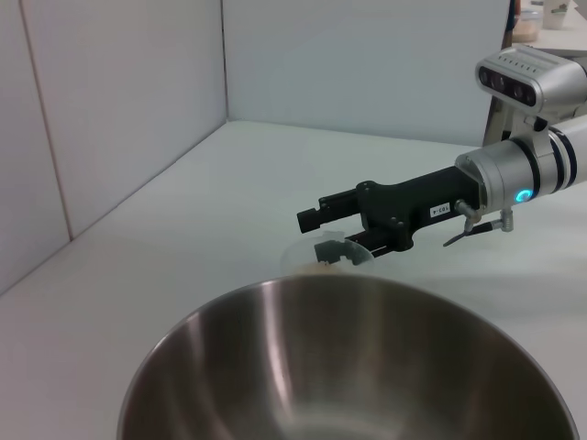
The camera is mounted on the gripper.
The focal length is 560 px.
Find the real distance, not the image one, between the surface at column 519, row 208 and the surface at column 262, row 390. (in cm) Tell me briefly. That's roughly 41.2 centimeters.
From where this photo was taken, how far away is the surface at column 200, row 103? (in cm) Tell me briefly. It's about 80.2 centimeters away.
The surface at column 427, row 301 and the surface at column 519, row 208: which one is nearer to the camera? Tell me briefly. That would be the surface at column 427, row 301.
